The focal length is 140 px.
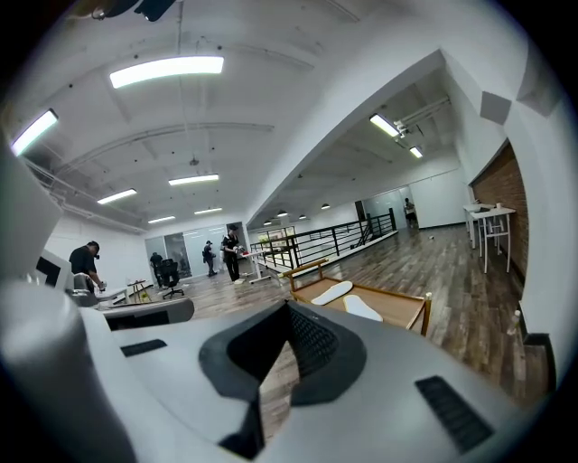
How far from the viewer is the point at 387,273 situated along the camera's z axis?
2069 millimetres

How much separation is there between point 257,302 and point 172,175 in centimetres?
453.8

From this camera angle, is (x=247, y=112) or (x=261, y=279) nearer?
(x=247, y=112)

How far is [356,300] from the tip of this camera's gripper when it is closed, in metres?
0.585

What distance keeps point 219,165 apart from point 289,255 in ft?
11.286

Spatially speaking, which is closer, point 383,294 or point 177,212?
point 383,294

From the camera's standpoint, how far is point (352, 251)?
4.129 m

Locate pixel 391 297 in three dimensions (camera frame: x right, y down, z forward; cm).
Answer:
(45.2, 27.2, 48.6)

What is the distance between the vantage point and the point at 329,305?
58.6 cm

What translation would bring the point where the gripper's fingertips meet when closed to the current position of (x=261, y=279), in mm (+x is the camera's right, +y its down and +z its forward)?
(-715, 1137, 3458)

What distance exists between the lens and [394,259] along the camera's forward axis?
8.465 ft

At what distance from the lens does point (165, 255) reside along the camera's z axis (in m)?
5.339

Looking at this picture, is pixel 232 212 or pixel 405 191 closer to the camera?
pixel 405 191

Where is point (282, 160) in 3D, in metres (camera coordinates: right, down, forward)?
(-0.122, -1.533, 2.582)

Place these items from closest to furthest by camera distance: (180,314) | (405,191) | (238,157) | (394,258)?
1. (180,314)
2. (394,258)
3. (238,157)
4. (405,191)

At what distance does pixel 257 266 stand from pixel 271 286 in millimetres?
744

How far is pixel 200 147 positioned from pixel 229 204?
12.411 ft

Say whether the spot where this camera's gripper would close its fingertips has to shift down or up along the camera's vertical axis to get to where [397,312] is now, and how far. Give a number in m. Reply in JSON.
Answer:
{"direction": "down", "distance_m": 0.229}

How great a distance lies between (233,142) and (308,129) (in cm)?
213.6

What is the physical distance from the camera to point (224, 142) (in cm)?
276.6

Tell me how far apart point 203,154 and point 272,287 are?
3786mm

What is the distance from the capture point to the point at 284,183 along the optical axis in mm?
2813

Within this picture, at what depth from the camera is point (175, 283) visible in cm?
304.0

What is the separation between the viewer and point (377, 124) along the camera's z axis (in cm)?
201.6

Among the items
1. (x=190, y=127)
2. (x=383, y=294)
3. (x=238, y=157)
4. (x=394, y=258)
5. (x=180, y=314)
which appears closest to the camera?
(x=180, y=314)

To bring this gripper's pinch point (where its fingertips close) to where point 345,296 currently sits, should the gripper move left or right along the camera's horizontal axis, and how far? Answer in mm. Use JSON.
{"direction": "right", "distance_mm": 295}

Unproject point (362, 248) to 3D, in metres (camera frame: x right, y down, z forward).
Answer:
(2.536, 0.425, 4.330)
